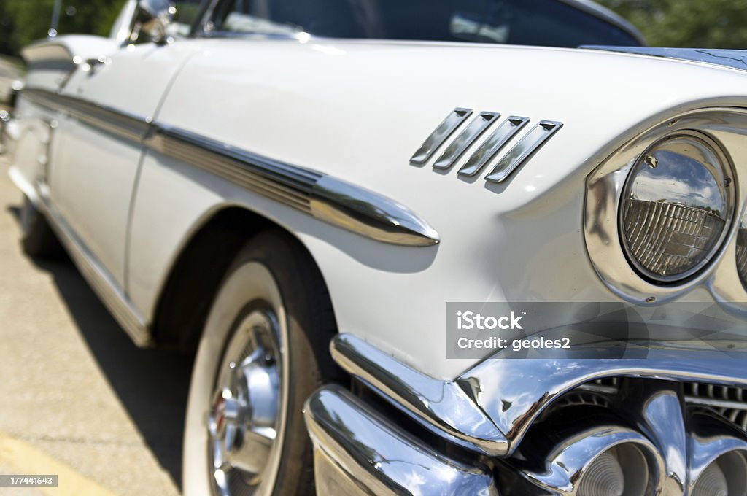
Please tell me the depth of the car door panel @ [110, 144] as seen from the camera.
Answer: The car door panel @ [110, 144] sits about 3.67 metres away.
